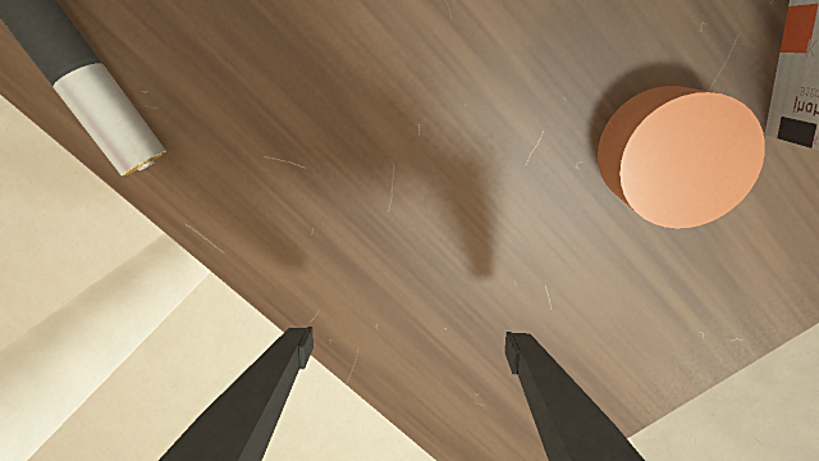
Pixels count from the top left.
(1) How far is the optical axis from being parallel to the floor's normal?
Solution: 22°
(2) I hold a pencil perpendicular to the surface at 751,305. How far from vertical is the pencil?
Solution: 0°
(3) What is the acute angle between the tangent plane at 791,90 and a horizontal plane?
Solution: 90°
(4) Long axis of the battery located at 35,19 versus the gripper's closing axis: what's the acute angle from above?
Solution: 60°
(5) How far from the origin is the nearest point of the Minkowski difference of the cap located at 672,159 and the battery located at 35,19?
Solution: 165 millimetres
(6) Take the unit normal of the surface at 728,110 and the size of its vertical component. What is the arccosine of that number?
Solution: 0°
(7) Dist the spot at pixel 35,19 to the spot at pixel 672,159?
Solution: 216 millimetres
